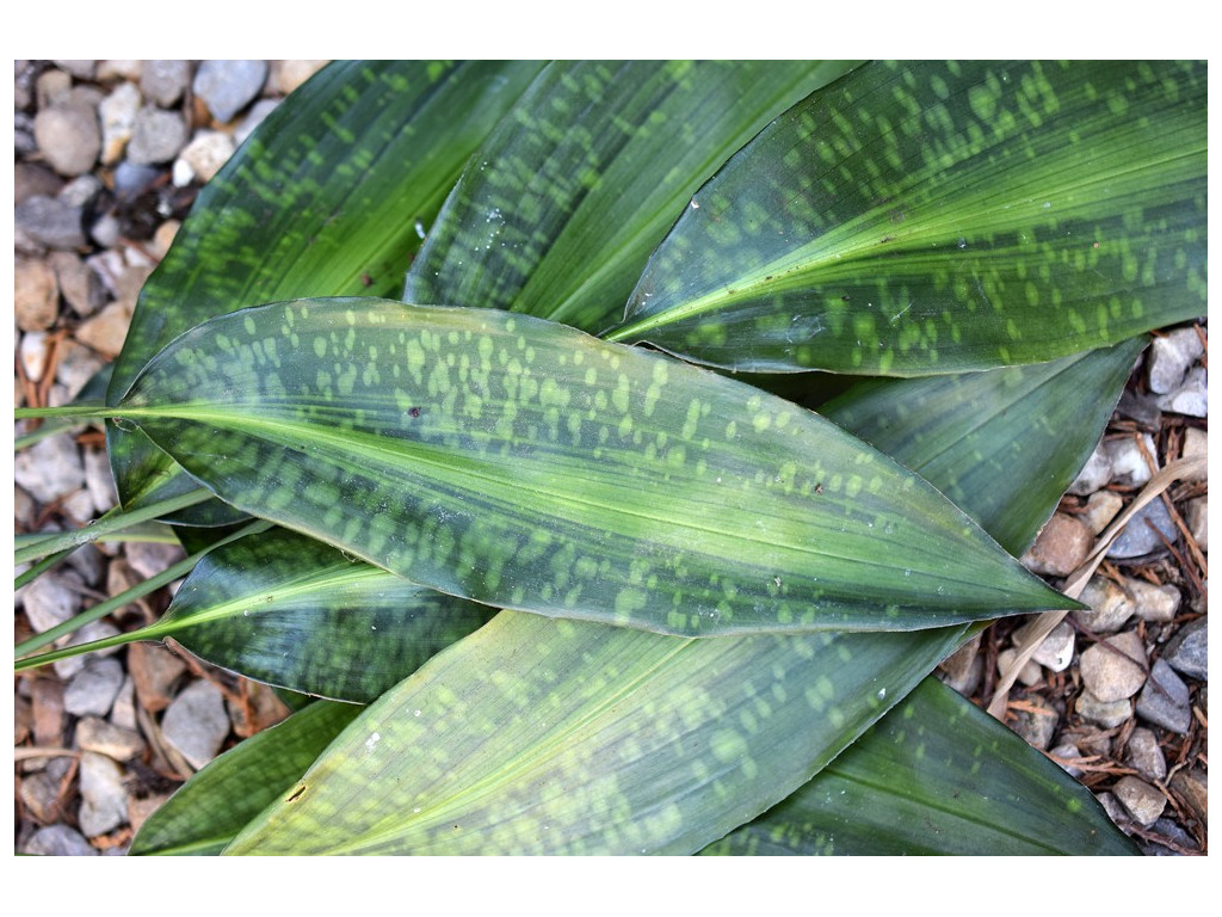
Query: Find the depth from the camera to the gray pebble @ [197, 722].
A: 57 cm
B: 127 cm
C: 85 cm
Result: A
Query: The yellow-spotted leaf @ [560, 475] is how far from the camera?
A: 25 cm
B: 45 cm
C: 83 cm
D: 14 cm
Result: B
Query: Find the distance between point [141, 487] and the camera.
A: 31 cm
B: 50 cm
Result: B
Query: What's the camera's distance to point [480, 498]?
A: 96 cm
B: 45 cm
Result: B
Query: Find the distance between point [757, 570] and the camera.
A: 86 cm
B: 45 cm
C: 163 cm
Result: B
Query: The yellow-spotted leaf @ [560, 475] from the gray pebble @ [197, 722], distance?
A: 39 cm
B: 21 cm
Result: B
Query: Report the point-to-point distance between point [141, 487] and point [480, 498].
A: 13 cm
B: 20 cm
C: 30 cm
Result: A
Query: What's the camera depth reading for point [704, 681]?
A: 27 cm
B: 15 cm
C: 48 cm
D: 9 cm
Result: C
